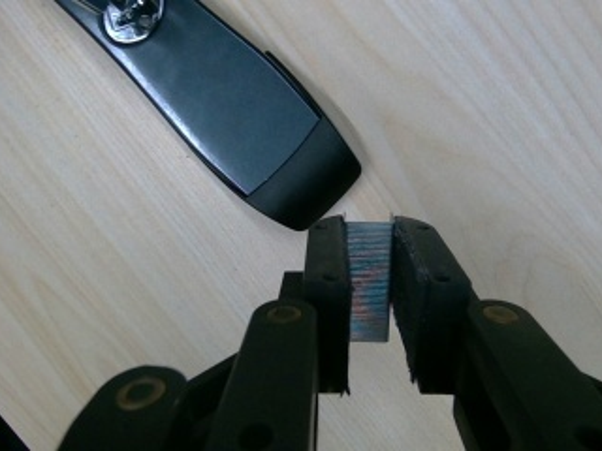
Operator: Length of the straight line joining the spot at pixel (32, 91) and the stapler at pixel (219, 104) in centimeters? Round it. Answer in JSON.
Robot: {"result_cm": 9}
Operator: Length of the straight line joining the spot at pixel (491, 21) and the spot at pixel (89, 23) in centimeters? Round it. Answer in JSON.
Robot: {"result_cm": 16}
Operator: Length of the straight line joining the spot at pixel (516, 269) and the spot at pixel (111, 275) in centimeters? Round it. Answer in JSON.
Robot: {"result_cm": 18}
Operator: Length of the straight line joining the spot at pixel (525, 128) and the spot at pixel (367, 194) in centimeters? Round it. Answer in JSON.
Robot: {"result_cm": 7}
